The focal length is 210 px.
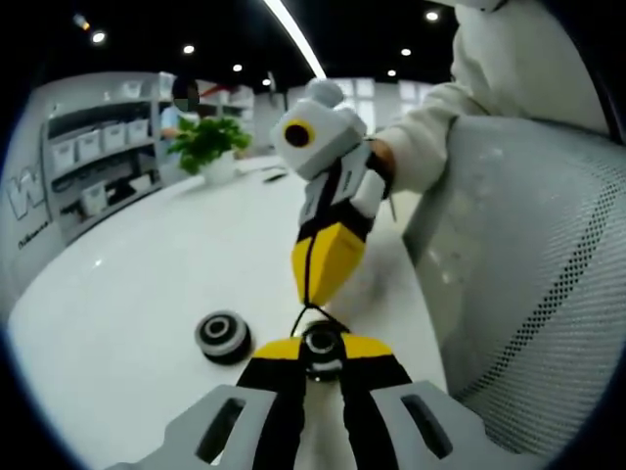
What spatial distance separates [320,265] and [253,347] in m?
0.09

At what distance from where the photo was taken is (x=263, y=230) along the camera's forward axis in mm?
321

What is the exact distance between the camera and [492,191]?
14.2cm

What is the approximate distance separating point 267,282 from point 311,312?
0.06m

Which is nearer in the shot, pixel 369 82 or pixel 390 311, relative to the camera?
pixel 390 311

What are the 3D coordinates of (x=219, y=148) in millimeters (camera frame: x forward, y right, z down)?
(666, -370, -349)

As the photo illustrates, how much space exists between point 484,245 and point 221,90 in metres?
4.08

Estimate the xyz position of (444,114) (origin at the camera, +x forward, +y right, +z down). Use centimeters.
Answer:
(20.3, 17.1, -17.1)

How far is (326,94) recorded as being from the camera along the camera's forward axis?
0.497ft

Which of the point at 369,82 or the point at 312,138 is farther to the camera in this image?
the point at 369,82

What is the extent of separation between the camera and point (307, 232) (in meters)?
0.16

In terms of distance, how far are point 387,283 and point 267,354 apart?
0.477ft

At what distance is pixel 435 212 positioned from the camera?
23.9cm

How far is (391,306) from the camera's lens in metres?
0.17

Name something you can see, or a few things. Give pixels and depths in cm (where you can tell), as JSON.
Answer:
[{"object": "potted plant", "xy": [206, 144], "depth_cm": 63.6}, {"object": "wheel", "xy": [323, 347], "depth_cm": 11.8}, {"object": "thin black rubber ring", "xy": [305, 315]}]

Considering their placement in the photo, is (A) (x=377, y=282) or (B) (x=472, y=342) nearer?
(B) (x=472, y=342)

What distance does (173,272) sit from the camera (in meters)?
0.23

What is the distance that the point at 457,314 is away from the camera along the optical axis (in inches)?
6.20
